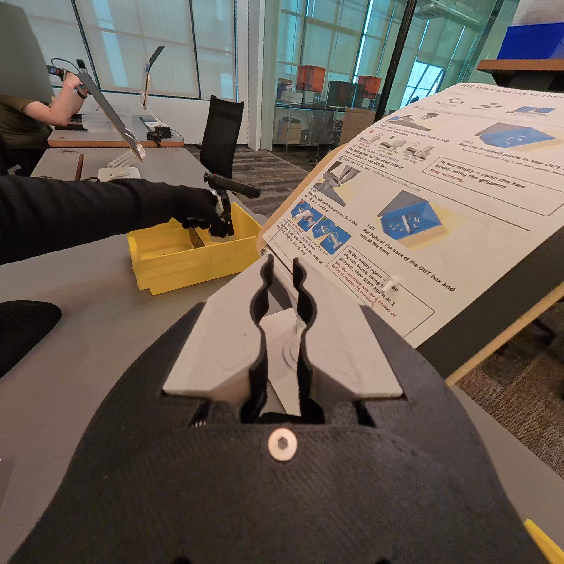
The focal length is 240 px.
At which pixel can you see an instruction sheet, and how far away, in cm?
[457, 189], 25.3 cm

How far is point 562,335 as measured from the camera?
155.1 centimetres

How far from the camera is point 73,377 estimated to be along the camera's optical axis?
36.6 centimetres

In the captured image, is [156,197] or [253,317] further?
[156,197]

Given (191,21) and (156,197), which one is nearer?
(156,197)

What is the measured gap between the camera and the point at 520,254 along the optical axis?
0.20 metres

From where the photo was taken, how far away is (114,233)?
447 millimetres

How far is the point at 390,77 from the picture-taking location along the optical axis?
4.592ft

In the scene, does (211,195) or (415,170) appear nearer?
(415,170)

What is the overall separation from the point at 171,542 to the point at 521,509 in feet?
1.54

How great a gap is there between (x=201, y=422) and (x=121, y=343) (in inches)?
17.81

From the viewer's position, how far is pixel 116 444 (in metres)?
0.05

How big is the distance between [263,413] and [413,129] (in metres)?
0.46

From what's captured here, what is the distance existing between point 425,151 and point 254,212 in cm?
240.4

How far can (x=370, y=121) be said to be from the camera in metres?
2.84

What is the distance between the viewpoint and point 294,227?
372 millimetres

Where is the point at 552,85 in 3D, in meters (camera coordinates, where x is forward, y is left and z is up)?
(0.932, -1.065, 0.775)

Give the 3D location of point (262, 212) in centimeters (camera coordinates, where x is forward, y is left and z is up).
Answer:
(257.7, 21.6, 75.3)
